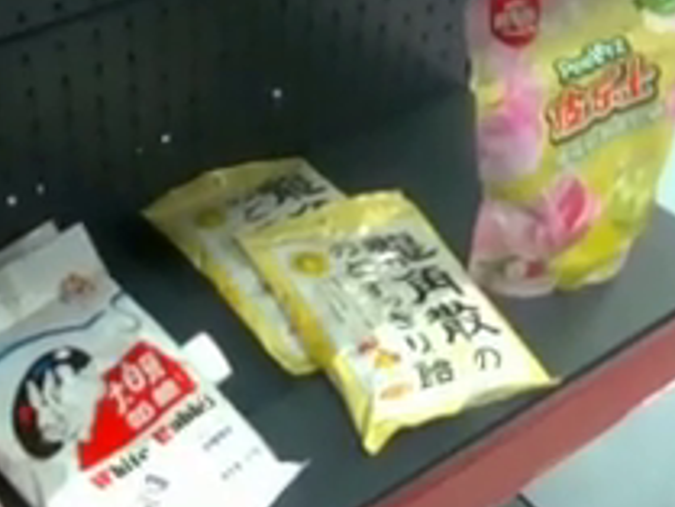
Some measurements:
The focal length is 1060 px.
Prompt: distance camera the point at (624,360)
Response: Approximately 682 millimetres.

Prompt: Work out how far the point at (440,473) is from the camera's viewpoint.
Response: Approximately 598 millimetres.

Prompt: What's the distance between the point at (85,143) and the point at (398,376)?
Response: Approximately 251 millimetres.

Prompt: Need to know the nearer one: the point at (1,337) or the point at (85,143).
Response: The point at (1,337).

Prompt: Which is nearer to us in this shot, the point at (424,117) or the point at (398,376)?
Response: The point at (398,376).

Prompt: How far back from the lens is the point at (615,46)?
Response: Approximately 658 millimetres.

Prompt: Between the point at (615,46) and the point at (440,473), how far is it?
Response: Approximately 271 millimetres.

